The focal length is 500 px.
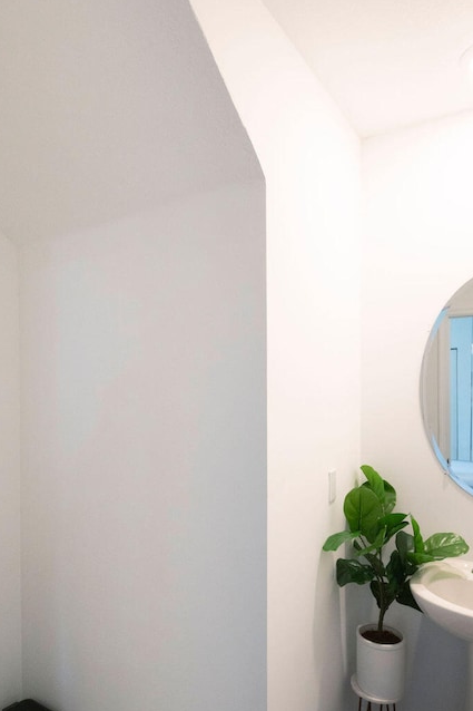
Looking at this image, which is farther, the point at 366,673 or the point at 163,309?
the point at 366,673

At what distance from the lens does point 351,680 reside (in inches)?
78.5

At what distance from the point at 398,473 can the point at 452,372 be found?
463 millimetres

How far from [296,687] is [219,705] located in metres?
0.26

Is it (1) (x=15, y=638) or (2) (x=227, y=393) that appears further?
(1) (x=15, y=638)

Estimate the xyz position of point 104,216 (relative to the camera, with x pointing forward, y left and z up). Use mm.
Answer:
(1699, 452, 471)

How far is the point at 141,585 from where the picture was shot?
5.32 ft

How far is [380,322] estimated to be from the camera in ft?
7.08

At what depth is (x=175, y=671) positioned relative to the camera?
1.54 m

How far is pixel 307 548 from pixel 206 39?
4.85 ft

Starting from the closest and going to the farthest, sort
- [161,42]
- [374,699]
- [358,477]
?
[161,42] → [374,699] → [358,477]

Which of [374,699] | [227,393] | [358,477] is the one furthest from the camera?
[358,477]

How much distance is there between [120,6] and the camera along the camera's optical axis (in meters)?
1.15

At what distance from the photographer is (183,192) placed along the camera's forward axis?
1.51 m

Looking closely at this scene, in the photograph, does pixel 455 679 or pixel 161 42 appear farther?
pixel 455 679

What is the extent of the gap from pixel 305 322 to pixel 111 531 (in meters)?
0.96

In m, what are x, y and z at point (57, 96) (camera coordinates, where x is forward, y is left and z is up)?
(1.39, 0.50, 0.72)

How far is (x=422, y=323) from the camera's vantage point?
208 cm

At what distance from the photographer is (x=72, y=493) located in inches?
71.2

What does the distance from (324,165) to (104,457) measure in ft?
4.23

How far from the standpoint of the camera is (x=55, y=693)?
1866 millimetres

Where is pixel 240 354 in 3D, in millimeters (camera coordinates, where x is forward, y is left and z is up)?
(1420, -11, 2)

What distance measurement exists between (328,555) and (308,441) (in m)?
0.49
